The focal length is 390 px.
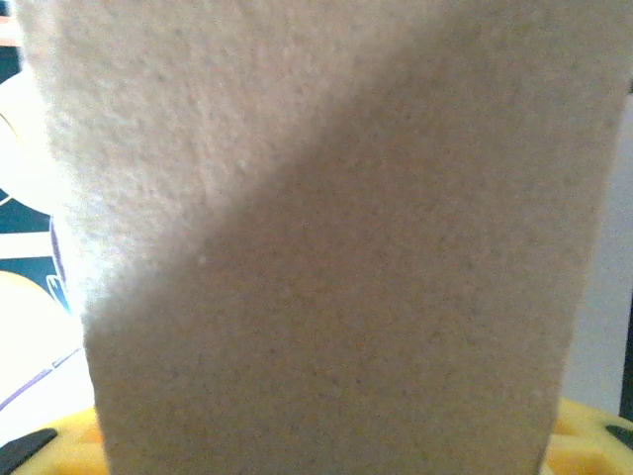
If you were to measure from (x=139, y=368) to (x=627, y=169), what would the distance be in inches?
4.60

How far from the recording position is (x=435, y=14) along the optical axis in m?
0.044

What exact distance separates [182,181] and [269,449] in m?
0.041

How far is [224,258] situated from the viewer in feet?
0.167

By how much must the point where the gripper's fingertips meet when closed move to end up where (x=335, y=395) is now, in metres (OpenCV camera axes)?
(0.001, -0.012, -0.037)

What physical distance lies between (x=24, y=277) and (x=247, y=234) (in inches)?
34.45

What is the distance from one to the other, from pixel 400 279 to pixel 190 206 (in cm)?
2.9

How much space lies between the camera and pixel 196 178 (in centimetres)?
4.8

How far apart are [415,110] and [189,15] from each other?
0.092 ft

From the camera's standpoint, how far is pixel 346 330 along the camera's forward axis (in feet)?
0.176

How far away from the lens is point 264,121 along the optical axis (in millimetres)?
47

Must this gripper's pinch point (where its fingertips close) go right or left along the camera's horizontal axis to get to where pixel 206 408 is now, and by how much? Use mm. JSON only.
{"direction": "left", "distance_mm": 18}

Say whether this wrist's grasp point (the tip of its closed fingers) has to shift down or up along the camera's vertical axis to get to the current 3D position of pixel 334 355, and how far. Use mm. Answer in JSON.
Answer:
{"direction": "up", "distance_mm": 18}

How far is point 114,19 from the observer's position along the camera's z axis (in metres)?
0.043

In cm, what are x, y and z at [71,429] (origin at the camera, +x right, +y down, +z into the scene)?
(-4.1, 3.1, 6.4)

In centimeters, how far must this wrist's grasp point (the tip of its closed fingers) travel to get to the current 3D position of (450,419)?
4.1

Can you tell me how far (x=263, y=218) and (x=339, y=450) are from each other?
3.7 cm

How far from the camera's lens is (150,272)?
0.168ft

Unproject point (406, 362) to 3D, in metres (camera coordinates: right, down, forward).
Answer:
(0.013, 0.017, 0.055)

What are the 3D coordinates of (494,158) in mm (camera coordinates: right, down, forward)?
(22, -10, 48)

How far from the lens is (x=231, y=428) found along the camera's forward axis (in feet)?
0.188

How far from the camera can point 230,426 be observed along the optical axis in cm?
5.7
